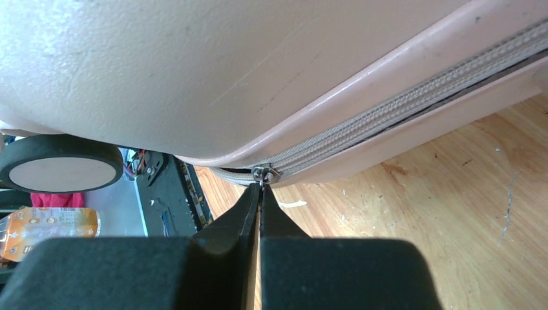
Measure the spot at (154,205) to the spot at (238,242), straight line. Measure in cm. 42.8 centimetres
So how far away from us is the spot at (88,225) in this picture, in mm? 590 millimetres
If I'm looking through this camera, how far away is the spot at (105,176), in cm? 19.8 centimetres
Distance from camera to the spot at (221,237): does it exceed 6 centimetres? Yes
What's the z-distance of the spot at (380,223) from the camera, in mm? 208 millimetres
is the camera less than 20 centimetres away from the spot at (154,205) No
